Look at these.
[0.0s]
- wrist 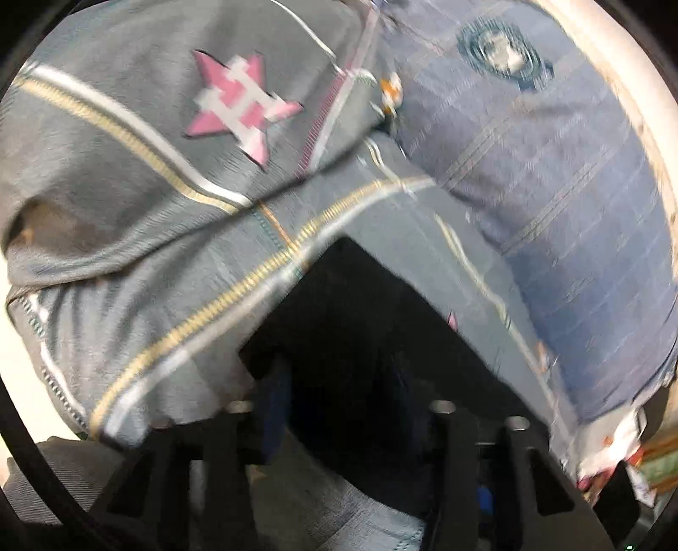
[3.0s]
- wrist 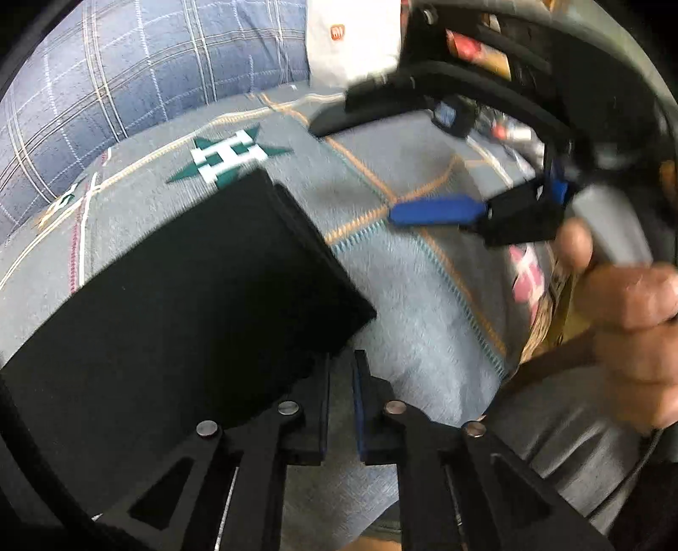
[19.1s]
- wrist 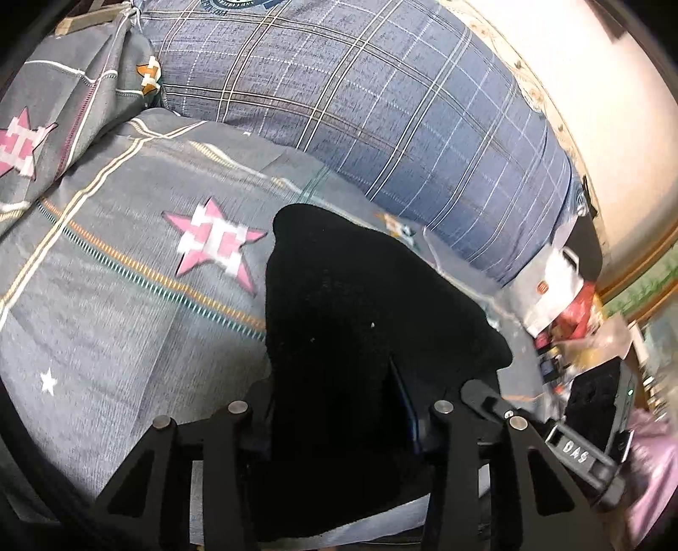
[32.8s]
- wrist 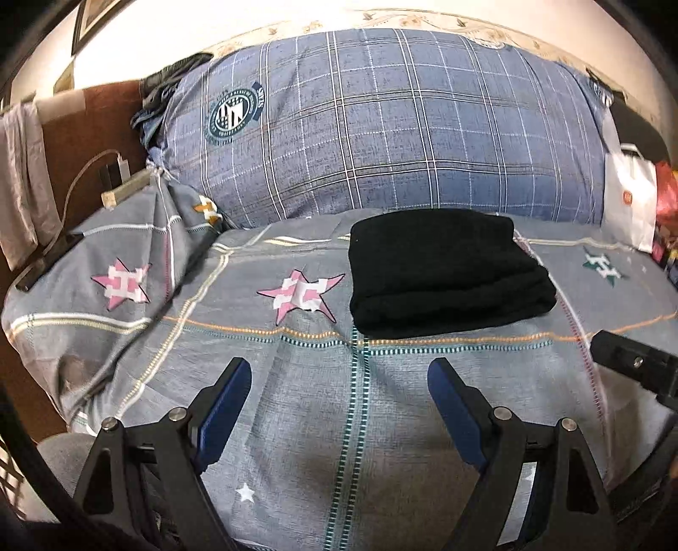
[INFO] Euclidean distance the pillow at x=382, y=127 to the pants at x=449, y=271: 15.0 inches
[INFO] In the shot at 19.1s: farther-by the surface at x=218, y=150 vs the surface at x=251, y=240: 1.9 inches
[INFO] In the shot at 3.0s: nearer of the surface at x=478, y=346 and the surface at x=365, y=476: the surface at x=365, y=476
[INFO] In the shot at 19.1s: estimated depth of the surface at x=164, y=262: 6.8 inches
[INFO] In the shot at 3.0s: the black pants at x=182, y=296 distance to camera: 4.8 inches
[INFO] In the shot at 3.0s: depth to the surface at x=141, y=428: 3.3 inches
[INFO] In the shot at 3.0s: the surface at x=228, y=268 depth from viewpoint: 5.2 inches
